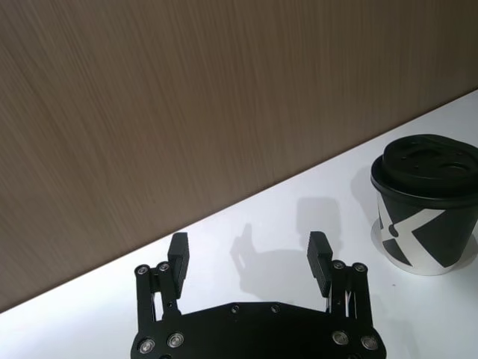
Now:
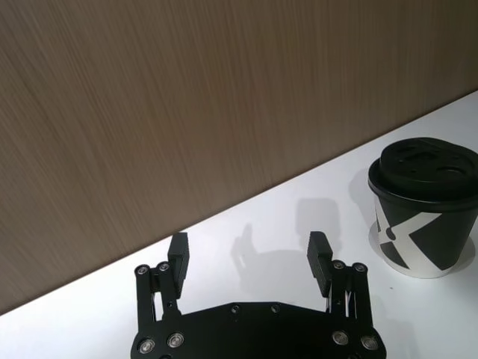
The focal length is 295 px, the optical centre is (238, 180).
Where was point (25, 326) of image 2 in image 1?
[26, 323]
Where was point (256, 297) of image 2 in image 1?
[257, 294]
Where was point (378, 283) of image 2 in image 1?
[380, 280]
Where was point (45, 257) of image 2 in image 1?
[46, 254]
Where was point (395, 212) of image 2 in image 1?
[398, 209]
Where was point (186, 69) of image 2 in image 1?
[187, 65]
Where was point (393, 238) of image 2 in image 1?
[396, 235]
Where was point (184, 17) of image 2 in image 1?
[185, 13]
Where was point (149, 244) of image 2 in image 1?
[150, 241]
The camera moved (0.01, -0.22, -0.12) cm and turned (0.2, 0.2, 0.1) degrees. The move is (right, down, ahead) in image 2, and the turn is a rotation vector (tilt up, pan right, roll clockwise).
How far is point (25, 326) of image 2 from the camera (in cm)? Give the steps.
In image 1: (26, 323)
Lens distortion: small
Corrected for the turn = (26, 323) rotated by (-0.2, -0.2, -0.1) degrees = (24, 325)
Shift in x = 24 - 25 = -1 px, too small to triangulate
Depth ~ 31.8 cm
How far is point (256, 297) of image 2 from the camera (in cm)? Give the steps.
In image 1: (257, 294)
Lens distortion: small
Corrected for the turn = (257, 294) rotated by (-0.2, -0.2, -0.1) degrees = (256, 295)
Shift in y = 295 - 297 = -2 px, too small to triangulate
Depth ~ 29.0 cm
